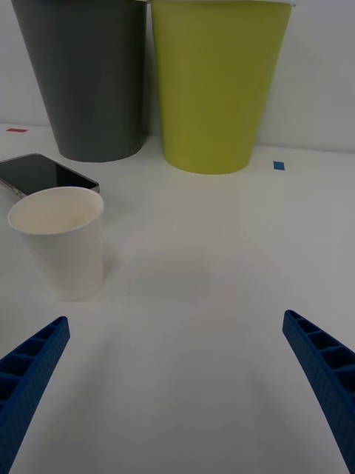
teleop here, will the paper cup at (64, 235) fit between the pads at 10 centimetres open? Answer in JSON. Answer: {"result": true}
Depth reading at the paper cup at (64, 235)? Give it in cm. No need to be exact. Answer in JSON. Answer: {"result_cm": 21}
How far apart are the black phone at (22, 176) and the gray bin at (89, 72) in real space, point to point? Give it in cm. No need to be exact. Answer in JSON. Answer: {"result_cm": 18}
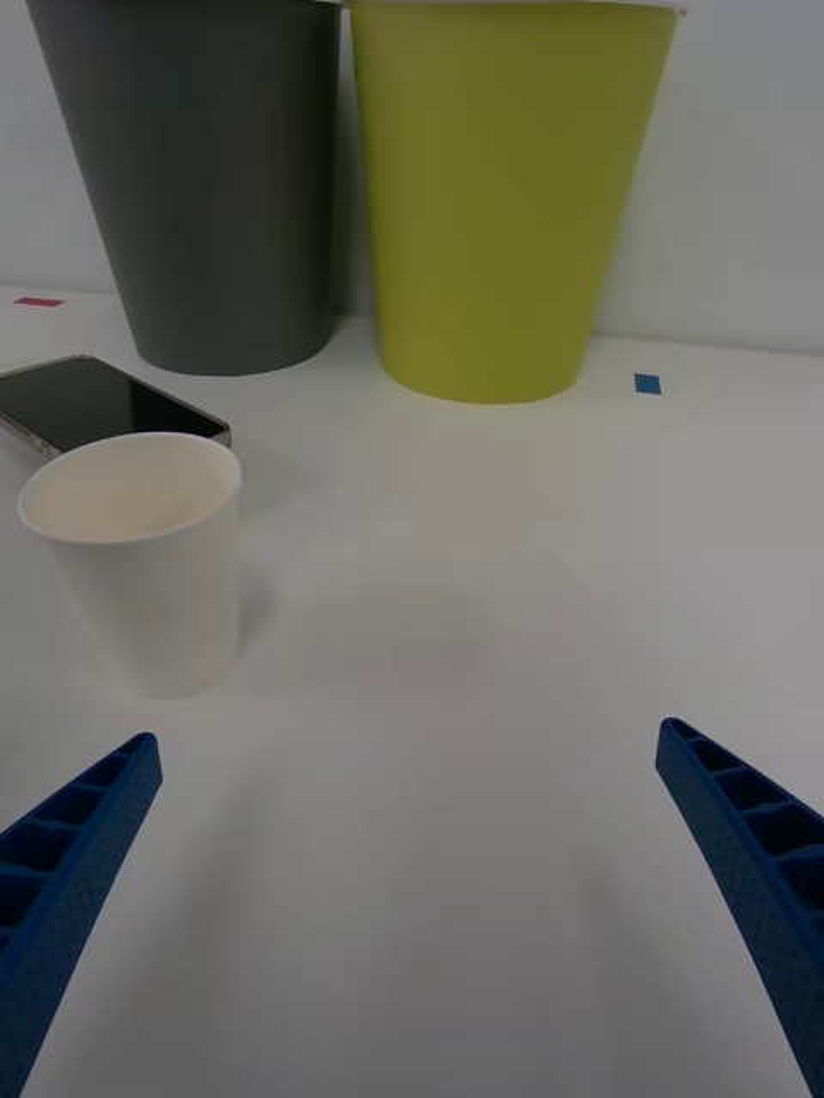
Depth reading at the black phone? Give it in cm. No need to be exact. Answer in JSON. Answer: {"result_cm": 37}
How far apart are the black phone at (52, 409) and the gray bin at (206, 165) in real space, point to point? Give it in cm. No need to be exact. Answer in JSON. Answer: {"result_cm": 18}
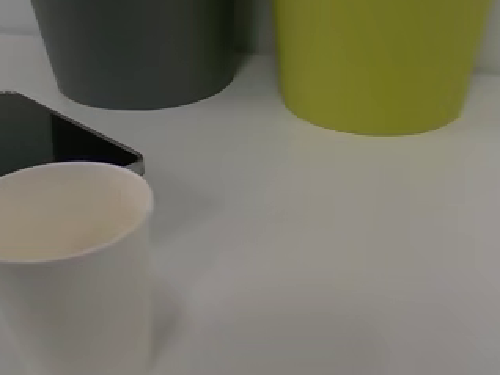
Depth reading at the paper cup at (73, 265)? Give it in cm. No need to be exact. Answer in JSON. Answer: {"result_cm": 21}
